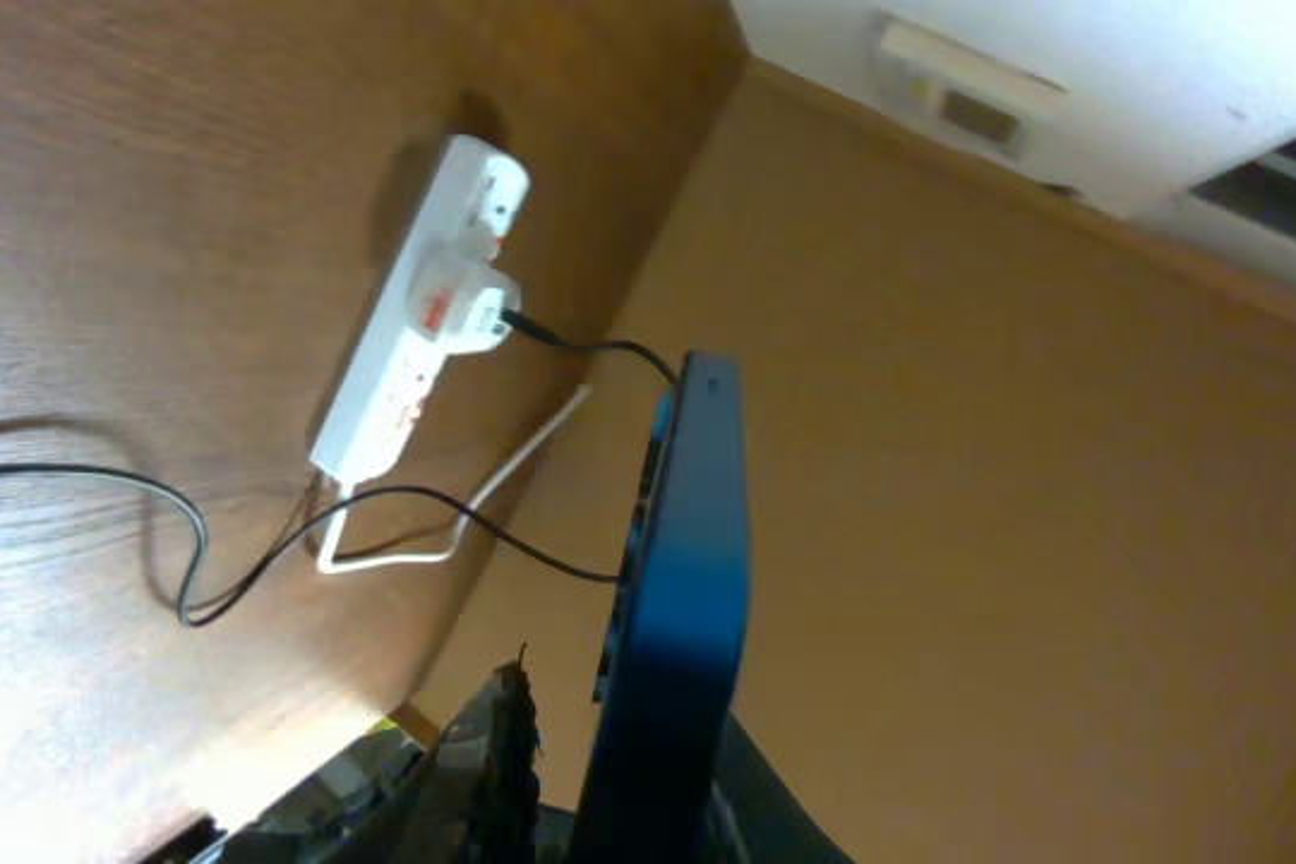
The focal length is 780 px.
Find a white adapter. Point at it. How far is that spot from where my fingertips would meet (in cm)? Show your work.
Where the fingertips would meet: at (605, 709), depth ≈ 9.5 cm
White adapter: at (445, 298), depth ≈ 39.7 cm
Forward = object depth - fingertip depth = 39.7 - 9.5 = 30.2 cm
Right of the fingertips ≈ -8.5 cm
Down from the fingertips ≈ -10.3 cm
Straight-line distance = √(forward² + right² + down²) = √(30.2² + (-8.5)² + (-10.3)²) = 33.0 cm
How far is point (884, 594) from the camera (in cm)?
72.8
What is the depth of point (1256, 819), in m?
0.633
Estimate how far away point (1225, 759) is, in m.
0.639
